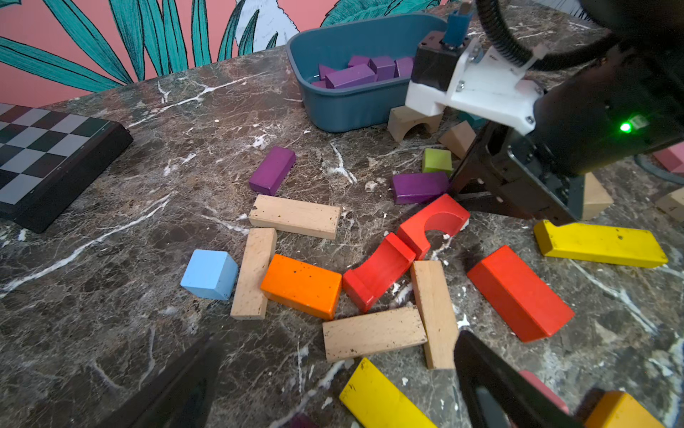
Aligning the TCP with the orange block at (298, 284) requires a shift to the left.
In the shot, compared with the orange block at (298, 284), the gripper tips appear lower.
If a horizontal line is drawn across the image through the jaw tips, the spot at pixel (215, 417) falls below it.
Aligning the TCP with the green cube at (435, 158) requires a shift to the right.
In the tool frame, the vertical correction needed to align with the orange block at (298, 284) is 4.6 centimeters down.
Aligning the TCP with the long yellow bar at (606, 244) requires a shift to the right.
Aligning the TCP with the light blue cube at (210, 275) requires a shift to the left.
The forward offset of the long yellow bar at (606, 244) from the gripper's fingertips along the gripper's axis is 11.2 centimeters.
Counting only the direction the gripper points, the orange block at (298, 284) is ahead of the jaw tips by 7.8 centimeters.
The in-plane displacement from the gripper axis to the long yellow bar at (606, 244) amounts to 24.0 centimeters right and 3.5 centimeters down.
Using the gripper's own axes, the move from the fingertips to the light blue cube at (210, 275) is 10.0 centimeters left, 4.3 centimeters down and 8.5 centimeters forward.
